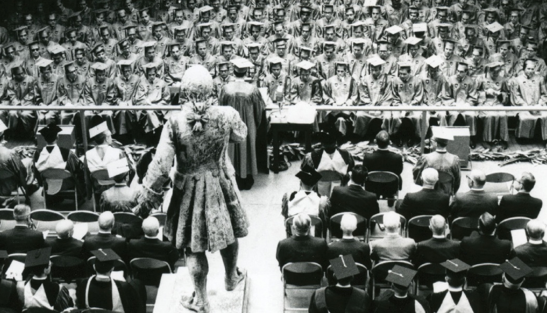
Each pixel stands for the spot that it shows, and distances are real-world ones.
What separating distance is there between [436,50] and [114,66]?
17.3ft

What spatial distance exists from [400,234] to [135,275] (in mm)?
2723

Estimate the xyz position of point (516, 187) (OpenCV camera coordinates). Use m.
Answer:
(2.75, 0.35, 9.39)

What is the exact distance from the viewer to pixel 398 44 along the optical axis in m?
13.8

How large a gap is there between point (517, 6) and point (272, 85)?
17.1 feet

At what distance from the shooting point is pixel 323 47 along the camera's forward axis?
13.6 m

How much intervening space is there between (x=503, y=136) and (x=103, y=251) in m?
6.54

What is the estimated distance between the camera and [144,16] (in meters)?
15.2

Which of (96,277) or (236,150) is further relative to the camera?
(236,150)

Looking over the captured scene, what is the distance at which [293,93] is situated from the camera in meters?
12.6

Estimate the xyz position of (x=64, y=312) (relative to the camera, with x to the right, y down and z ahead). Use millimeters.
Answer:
(-1694, 1261, 6747)

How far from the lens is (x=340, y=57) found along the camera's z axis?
13645 mm

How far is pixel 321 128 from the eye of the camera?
12012 millimetres

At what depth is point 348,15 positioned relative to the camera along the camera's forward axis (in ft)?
47.9

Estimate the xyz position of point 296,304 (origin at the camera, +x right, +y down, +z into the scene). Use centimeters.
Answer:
(22, 140, 786)

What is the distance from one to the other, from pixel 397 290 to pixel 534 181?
237 cm

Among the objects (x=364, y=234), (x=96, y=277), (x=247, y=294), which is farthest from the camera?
(x=364, y=234)

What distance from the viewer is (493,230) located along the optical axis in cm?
754

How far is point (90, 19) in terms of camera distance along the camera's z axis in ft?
51.0

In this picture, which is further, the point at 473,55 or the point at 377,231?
the point at 473,55

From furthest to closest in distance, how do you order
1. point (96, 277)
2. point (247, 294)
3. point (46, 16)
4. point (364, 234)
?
point (46, 16) > point (364, 234) > point (96, 277) > point (247, 294)

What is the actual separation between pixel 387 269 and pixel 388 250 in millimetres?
293

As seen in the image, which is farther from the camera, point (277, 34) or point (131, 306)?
point (277, 34)
